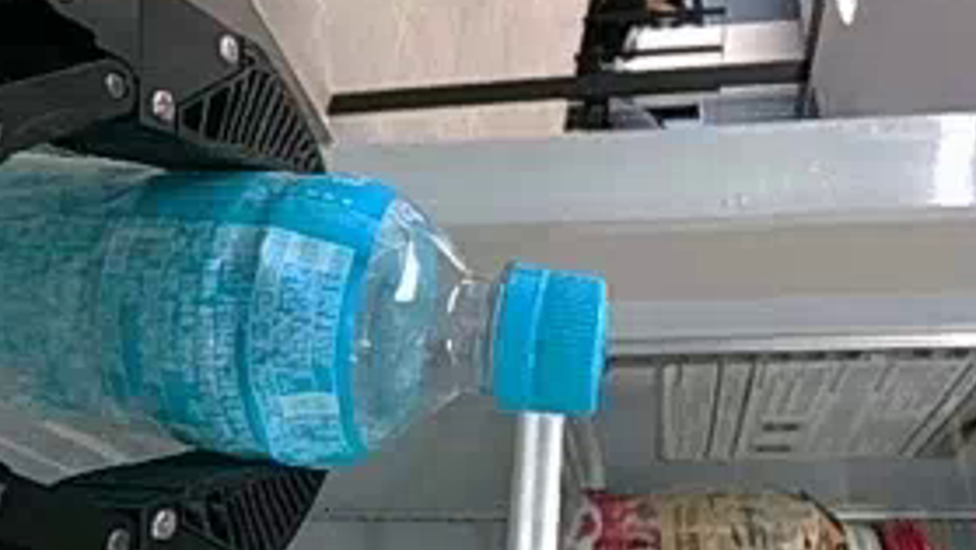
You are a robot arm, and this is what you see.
breadth of the cap located at [550, 338] - 2.3 cm
